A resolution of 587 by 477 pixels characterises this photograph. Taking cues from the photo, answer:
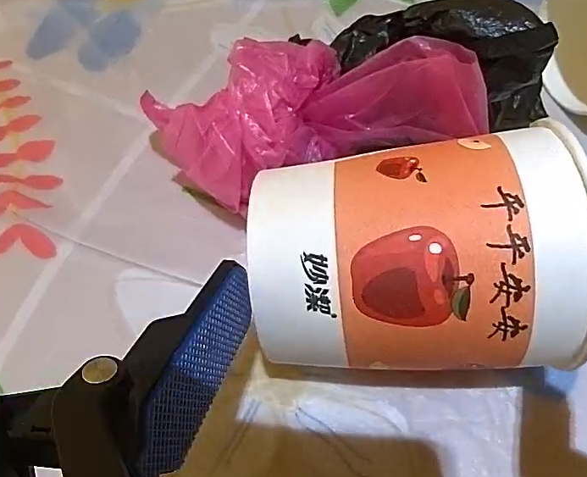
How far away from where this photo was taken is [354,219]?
114mm

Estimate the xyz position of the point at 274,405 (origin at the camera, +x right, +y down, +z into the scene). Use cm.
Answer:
(-0.8, 4.9, 14.8)

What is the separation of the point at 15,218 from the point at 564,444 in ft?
0.67

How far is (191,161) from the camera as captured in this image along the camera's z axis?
0.548 ft

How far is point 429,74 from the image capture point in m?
0.13

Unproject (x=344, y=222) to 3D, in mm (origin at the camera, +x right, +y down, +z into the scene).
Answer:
(11, -4, 114)

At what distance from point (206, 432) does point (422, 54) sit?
125 mm

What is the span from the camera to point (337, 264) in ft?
0.37

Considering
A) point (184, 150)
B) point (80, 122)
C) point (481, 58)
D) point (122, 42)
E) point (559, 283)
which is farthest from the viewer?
point (122, 42)

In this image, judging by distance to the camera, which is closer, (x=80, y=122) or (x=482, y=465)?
(x=482, y=465)

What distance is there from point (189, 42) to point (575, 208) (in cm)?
19.8

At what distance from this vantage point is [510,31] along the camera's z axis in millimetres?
128

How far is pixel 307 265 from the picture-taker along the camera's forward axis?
0.12m

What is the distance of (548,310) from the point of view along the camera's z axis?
0.10 m

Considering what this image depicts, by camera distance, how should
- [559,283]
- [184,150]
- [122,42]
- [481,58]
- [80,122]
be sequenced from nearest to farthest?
[559,283] → [481,58] → [184,150] → [80,122] → [122,42]

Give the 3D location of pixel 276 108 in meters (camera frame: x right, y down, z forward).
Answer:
(-0.006, -0.039, 0.152)

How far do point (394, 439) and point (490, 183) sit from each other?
80 millimetres

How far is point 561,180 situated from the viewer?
0.10 m

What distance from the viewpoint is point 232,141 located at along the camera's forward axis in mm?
154

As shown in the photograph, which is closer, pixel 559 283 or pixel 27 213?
pixel 559 283

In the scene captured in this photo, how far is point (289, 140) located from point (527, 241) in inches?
3.12

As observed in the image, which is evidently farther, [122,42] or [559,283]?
[122,42]

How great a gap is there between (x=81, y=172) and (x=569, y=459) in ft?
0.65
